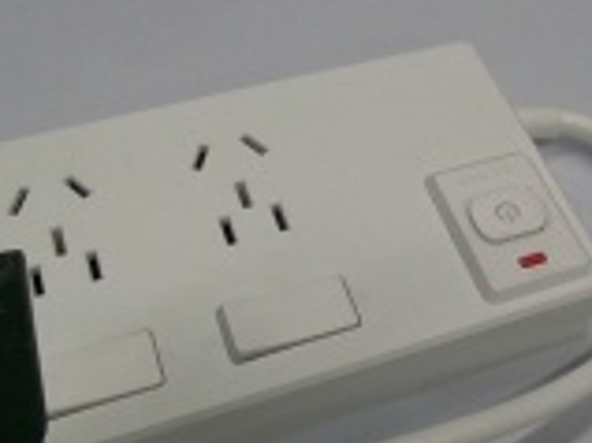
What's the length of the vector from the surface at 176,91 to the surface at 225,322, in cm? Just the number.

9.8

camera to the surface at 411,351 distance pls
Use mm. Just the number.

176

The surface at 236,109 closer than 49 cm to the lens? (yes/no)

Yes.

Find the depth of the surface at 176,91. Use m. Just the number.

0.252

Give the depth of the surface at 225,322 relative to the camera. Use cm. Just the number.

17.8

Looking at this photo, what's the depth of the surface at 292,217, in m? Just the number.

0.196

